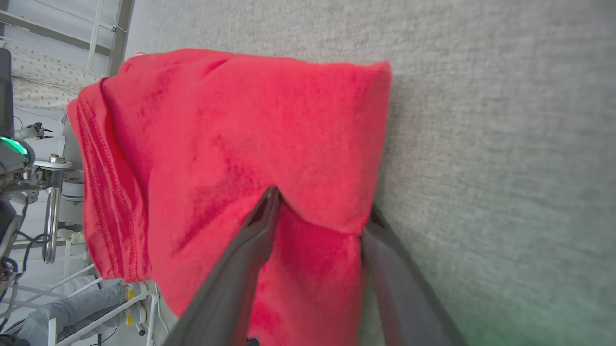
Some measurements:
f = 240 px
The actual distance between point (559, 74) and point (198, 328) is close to 4.1 inches.
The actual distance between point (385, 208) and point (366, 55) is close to 2.4 inches.
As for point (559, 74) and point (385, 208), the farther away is point (385, 208).
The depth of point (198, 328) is 2.2 inches.
